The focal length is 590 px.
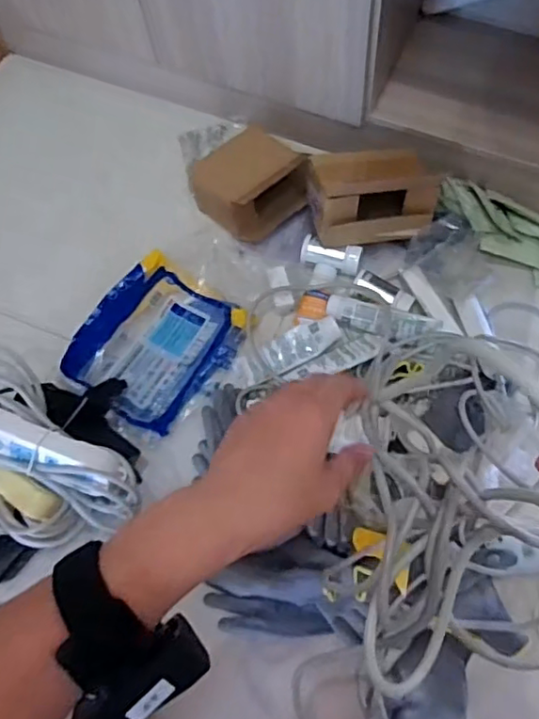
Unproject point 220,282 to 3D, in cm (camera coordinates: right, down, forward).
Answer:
(-7.7, -12.7, 97.1)

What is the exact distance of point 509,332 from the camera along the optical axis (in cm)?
93.8

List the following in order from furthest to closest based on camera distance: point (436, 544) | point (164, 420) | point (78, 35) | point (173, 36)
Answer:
point (78, 35)
point (173, 36)
point (164, 420)
point (436, 544)

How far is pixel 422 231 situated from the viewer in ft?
2.988

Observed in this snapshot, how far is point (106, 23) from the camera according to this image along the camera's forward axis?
3.393 ft

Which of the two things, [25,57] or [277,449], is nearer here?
[277,449]

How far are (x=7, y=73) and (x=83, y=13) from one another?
261mm

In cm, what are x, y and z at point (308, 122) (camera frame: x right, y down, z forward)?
(7.2, -43.5, 104.8)

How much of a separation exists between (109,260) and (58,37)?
1.567ft

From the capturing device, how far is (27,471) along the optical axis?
0.724 meters

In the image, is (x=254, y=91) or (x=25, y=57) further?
(x=25, y=57)

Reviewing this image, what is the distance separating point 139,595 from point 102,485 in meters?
0.441

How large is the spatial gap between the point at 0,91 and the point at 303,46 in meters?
0.668

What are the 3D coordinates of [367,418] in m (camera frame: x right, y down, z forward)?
(0.081, 0.047, 0.479)

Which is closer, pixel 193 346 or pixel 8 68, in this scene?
pixel 193 346

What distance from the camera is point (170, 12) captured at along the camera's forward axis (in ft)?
2.977

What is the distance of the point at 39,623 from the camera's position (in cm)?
30.8

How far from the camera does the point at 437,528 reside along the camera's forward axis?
1.343 feet

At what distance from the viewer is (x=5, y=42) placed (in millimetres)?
1208

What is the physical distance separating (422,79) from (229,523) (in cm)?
109.0

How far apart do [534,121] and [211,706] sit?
97.9 centimetres

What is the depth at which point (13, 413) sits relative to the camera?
0.719 m

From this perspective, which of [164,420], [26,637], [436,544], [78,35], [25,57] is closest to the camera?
[26,637]
